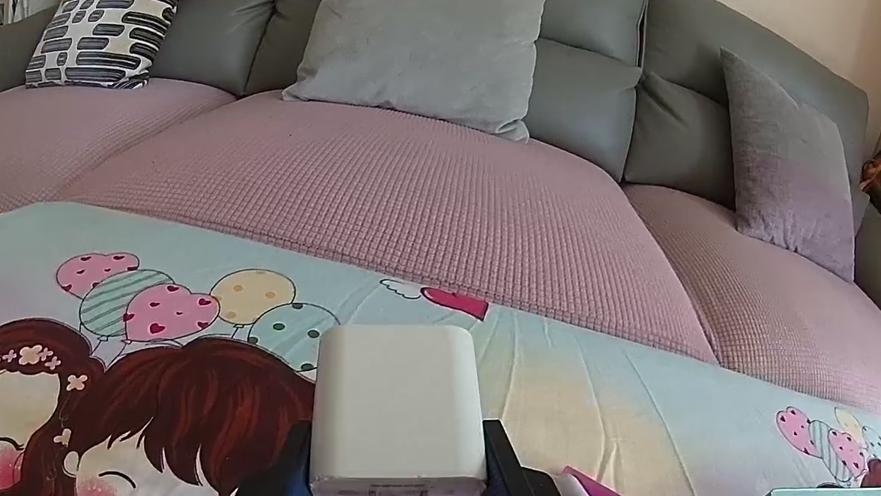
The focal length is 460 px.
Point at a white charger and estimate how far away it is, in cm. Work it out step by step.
Pixel: (396, 427)
Endpoints: (311, 441), (483, 441)
Span in the image = 483 − 311 = 172 px
Physical span ≈ 3.9 cm
Depth = focal length × physical span ÷ span in the image = 460 × 3.9 ÷ 172 = 10.4 cm
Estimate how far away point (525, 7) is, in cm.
66.7
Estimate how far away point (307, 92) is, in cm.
67.2
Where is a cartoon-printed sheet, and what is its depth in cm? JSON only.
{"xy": [96, 369], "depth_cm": 22.4}
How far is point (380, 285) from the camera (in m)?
0.34
